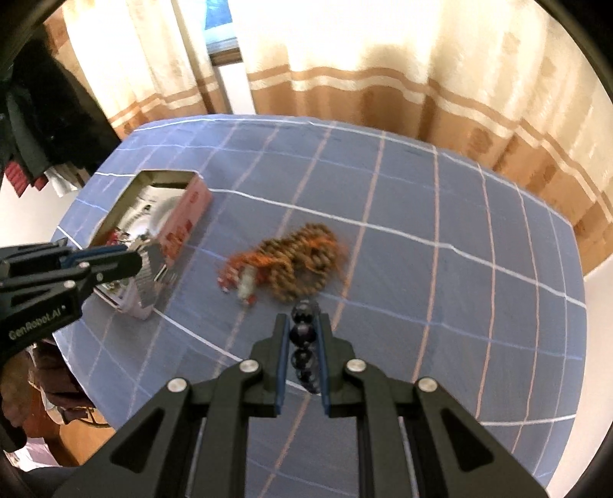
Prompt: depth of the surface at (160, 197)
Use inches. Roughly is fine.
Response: About 13 inches.

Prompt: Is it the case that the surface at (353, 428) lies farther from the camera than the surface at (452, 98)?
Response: No.

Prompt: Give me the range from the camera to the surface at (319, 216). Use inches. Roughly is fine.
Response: Depth: 11 inches.

